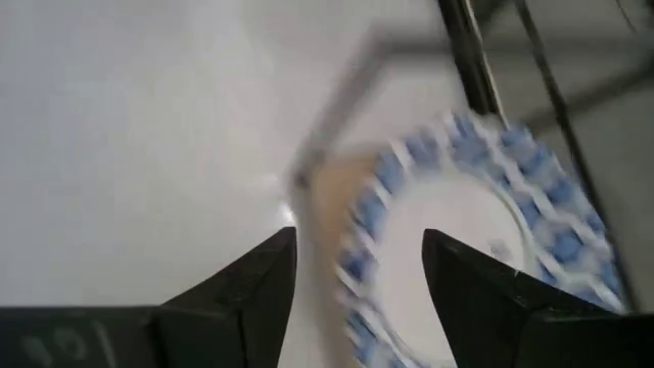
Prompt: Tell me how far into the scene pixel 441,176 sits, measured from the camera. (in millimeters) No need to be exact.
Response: approximately 221 millimetres

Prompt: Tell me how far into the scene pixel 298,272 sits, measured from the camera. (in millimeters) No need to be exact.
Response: approximately 245 millimetres

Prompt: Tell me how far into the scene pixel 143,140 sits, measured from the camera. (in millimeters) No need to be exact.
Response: approximately 264 millimetres

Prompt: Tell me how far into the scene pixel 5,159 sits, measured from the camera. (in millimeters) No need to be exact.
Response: approximately 235 millimetres

